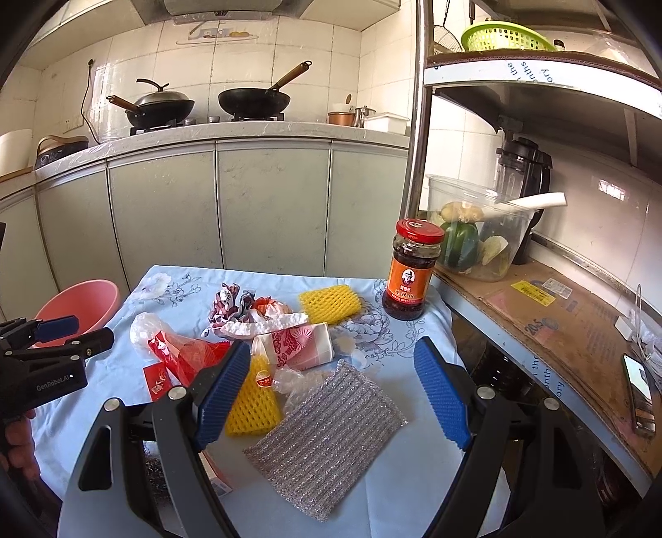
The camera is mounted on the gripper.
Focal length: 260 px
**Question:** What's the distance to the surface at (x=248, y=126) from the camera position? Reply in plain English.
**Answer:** It's 67.5 centimetres away.

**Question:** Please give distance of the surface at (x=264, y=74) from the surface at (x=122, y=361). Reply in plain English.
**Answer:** roughly 142.1 centimetres

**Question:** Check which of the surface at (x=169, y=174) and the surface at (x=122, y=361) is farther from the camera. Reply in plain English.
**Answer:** It would be the surface at (x=169, y=174).

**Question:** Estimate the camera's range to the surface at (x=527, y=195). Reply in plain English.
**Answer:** The surface at (x=527, y=195) sits about 41.9 centimetres away.

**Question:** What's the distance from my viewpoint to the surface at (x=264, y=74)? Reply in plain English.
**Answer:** It's roughly 102.4 centimetres from the lens.

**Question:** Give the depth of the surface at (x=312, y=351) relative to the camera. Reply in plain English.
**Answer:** 27.6 centimetres from the camera.

